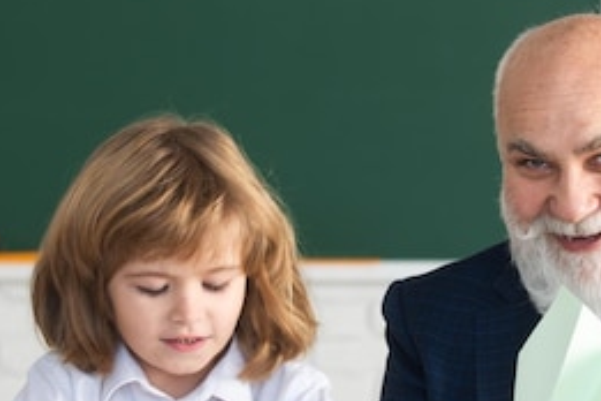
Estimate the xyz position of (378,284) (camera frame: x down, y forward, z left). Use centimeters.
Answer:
(16, 376, -15)

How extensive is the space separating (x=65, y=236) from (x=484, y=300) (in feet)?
1.69

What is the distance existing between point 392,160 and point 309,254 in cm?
25

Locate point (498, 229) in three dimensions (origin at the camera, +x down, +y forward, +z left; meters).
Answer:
(0.06, 3.80, -0.38)

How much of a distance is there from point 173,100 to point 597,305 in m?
1.89

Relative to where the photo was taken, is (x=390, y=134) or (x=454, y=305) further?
(x=390, y=134)

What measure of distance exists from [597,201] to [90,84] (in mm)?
1964

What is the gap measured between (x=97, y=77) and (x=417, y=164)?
0.65 meters

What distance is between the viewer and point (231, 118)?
385cm

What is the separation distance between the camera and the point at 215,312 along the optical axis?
182cm

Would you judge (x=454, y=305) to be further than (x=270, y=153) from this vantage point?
No

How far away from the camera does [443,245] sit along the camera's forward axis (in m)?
3.83

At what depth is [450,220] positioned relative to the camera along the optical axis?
3.82m

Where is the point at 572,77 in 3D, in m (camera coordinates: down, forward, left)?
(-0.13, 2.07, -0.29)

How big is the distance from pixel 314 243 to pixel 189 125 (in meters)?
1.88

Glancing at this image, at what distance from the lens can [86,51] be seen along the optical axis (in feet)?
12.7

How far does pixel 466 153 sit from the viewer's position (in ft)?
12.6

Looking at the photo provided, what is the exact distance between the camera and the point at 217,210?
72.2 inches

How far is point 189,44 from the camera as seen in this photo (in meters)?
3.87

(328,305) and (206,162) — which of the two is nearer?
(206,162)

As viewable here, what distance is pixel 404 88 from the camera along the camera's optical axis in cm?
385
